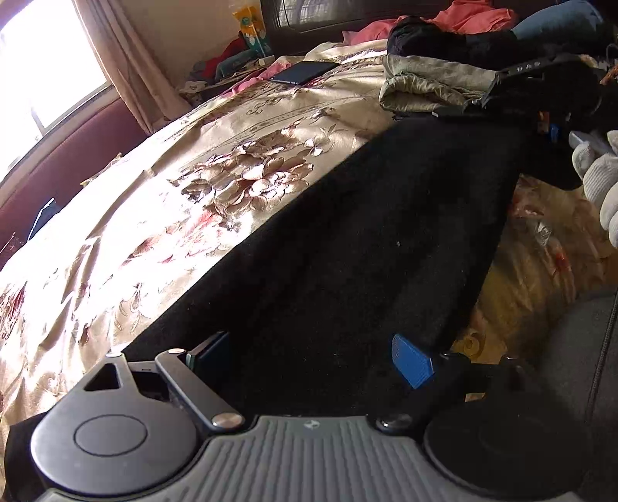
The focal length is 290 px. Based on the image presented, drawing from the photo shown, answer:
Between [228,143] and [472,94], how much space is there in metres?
0.44

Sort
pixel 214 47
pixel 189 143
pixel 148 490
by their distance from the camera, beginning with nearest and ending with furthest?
pixel 148 490 → pixel 189 143 → pixel 214 47

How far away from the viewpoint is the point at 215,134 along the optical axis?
58.1 cm

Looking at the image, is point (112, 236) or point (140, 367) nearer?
point (140, 367)

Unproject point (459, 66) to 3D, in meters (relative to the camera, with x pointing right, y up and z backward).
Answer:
(0.250, 0.334, -0.341)

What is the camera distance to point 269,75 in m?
0.96

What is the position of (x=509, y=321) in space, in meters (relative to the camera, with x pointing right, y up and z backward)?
(0.152, -0.040, -0.177)

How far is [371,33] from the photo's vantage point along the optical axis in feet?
2.37

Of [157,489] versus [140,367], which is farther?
[140,367]

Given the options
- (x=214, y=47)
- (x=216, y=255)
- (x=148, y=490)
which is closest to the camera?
(x=148, y=490)

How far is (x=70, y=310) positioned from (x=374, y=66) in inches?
33.54

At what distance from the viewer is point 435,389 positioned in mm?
71

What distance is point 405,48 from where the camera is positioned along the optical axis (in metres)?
0.44

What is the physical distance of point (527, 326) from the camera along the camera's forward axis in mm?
173

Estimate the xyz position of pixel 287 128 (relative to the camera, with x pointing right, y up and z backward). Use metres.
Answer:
(-0.038, 0.245, -0.464)

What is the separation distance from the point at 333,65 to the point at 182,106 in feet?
4.48

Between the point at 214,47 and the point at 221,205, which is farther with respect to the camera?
the point at 214,47

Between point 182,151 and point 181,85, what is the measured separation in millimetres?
1667

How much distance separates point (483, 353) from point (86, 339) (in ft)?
1.25

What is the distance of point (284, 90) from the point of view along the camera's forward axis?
709 millimetres

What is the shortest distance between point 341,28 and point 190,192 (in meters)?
1.16

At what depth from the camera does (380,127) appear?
0.39 m

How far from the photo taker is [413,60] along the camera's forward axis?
0.969 ft
